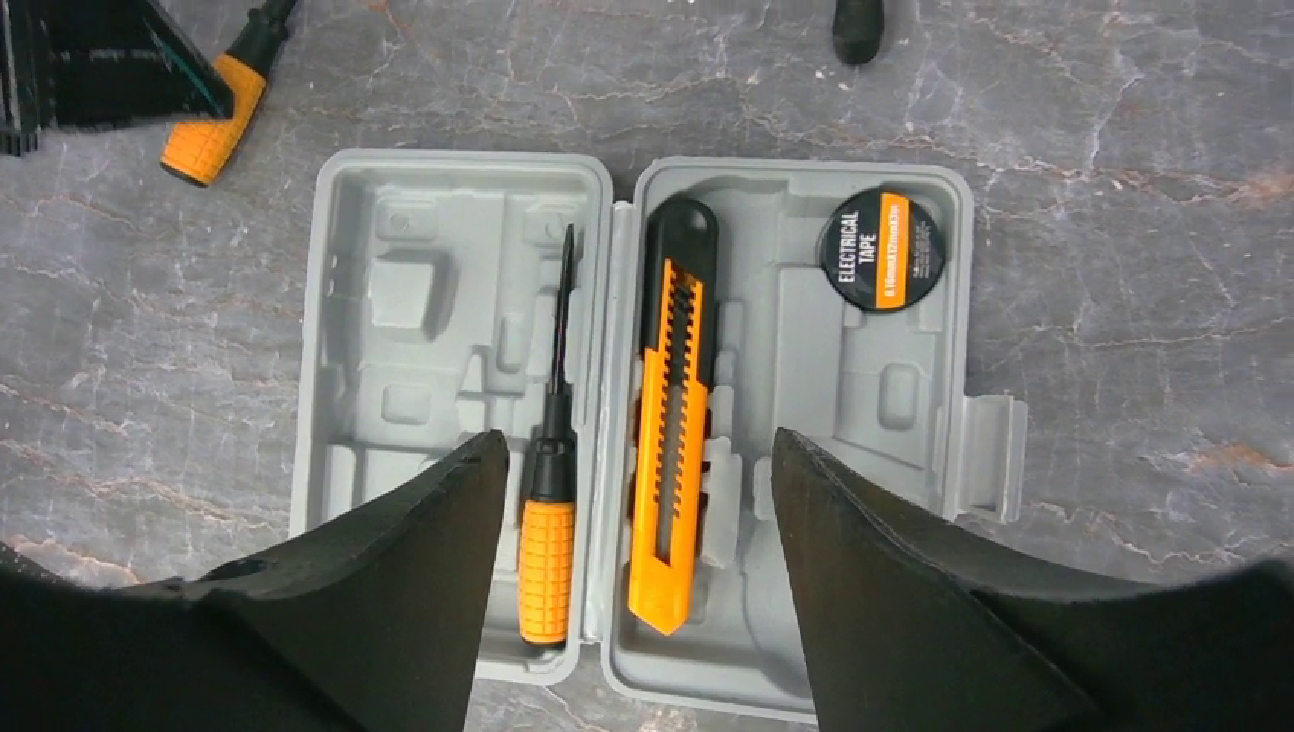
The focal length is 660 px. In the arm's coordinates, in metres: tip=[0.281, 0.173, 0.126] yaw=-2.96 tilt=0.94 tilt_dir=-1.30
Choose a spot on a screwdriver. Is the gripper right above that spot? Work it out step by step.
Screwdriver: pixel (203, 141)
Where the gripper would land: (672, 428)
Offset right in the picture ≈ -0.196 m
Offset up in the picture ≈ 0.119 m
Picture right, in the arm's axes = (cos(yaw), sin(yaw)) = (cos(-2.96), sin(-2.96)) = (-0.984, -0.181)
Picture up, in the arm's axes = (-sin(yaw), cos(yaw)) = (0.181, -0.984)
Move = offset right * picture right + offset up * picture up = -0.196 * (-0.984, -0.181) + 0.119 * (0.181, -0.984) = (0.214, -0.082) m
Target = tip + move = (0.281, 0.173) + (0.214, -0.082) = (0.495, 0.091) m
Distance to move = sqrt(0.214^2 + (-0.082)^2) = 0.229 m
Lined up (within 0.02 m)? 0.229 >= 0.02, so no
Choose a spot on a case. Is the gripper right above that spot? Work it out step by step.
Case: pixel (438, 232)
Where the gripper would land: (672, 428)
Offset right in the picture ≈ -0.098 m
Offset up in the picture ≈ 0.080 m
Picture right, in the arm's axes = (cos(yaw), sin(yaw)) = (cos(-2.96), sin(-2.96)) = (-0.984, -0.181)
Picture up, in the arm's axes = (-sin(yaw), cos(yaw)) = (0.181, -0.984)
Move = offset right * picture right + offset up * picture up = -0.098 * (-0.984, -0.181) + 0.080 * (0.181, -0.984) = (0.111, -0.061) m
Target = tip + move = (0.281, 0.173) + (0.111, -0.061) = (0.392, 0.112) m
Distance to move = sqrt(0.111^2 + (-0.061)^2) = 0.127 m
Lined up (within 0.02 m)? 0.127 >= 0.02, so no
